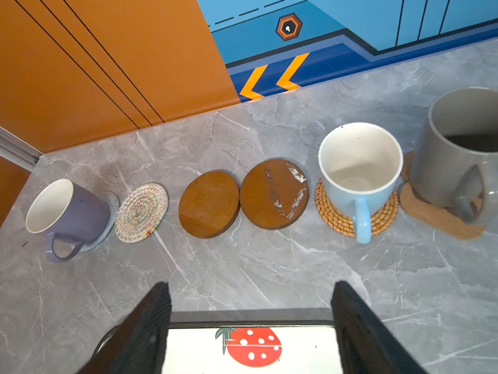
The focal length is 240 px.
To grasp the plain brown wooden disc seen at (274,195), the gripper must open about 4.2 inches.
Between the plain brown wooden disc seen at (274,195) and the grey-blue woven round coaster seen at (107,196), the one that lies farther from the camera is the grey-blue woven round coaster.
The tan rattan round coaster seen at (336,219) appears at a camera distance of 13.2 inches.
